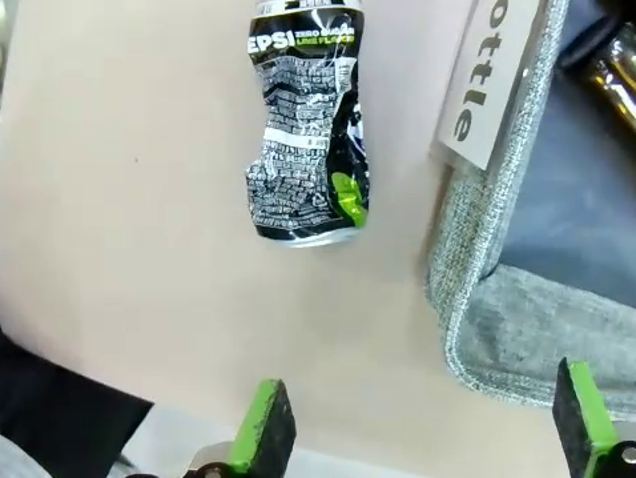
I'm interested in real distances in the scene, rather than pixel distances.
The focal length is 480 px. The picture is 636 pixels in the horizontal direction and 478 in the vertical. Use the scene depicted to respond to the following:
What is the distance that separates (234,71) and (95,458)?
355 millimetres

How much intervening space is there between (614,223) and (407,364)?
16.0 centimetres

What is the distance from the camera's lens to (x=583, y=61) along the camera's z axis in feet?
0.642

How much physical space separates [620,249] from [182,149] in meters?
0.277

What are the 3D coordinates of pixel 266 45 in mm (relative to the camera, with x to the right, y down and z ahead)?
(-25, -93, 220)

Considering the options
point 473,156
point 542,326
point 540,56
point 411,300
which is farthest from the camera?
point 411,300

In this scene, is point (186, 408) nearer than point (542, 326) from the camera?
No

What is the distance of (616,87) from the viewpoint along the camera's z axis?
193mm

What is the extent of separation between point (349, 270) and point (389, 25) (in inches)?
5.77

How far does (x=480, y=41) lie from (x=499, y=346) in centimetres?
16.4

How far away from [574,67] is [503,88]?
0.052 metres

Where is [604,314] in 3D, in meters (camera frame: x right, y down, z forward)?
(0.181, 0.047, 0.266)

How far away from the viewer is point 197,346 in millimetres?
325

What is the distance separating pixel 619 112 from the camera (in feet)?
0.653

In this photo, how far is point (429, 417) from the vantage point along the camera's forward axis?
0.316 metres

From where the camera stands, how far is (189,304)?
12.42 inches

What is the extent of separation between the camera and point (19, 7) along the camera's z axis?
10.64 inches

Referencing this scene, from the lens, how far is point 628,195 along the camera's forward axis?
0.247 m

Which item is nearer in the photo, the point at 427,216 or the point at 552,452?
the point at 427,216

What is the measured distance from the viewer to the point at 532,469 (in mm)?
318

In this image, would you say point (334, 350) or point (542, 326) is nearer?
point (542, 326)

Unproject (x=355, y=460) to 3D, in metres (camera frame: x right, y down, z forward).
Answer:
(0.027, 0.166, 0.336)

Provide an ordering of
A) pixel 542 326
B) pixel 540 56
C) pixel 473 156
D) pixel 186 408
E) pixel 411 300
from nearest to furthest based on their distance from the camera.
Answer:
pixel 540 56 → pixel 473 156 → pixel 542 326 → pixel 411 300 → pixel 186 408
